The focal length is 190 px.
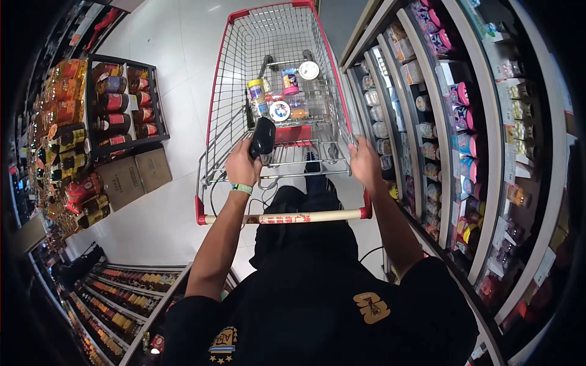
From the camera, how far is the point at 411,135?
0.659 m

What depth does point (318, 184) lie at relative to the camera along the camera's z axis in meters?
0.952

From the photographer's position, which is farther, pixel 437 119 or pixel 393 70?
pixel 393 70

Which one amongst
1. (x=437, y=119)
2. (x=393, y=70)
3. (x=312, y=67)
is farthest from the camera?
(x=312, y=67)

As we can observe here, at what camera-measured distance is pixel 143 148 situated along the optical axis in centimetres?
111.1

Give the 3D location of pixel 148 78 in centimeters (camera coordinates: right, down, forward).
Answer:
(-138.0, -100.7, 112.2)

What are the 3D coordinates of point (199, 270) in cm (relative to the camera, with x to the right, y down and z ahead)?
(-18.6, 16.1, 30.0)

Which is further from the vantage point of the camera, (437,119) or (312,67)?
(312,67)

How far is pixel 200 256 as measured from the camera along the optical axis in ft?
1.068

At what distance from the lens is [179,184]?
57.96 inches

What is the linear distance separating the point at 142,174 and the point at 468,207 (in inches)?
77.39

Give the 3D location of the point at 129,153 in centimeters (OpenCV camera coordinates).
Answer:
(-125.0, -24.5, 97.7)

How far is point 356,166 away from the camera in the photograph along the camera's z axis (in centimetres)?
45.3

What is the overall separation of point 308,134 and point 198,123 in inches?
42.96

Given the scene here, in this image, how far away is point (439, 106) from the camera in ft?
1.336

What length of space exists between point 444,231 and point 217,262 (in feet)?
2.440

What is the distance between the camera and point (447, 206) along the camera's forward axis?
500mm

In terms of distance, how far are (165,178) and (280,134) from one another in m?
1.280

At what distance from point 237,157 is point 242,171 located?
0.037 metres

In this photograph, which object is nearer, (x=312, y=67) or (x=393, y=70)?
(x=393, y=70)

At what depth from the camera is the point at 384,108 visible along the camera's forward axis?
0.849m

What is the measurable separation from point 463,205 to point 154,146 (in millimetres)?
2037

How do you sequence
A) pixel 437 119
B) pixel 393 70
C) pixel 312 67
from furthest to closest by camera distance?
pixel 312 67 > pixel 393 70 > pixel 437 119
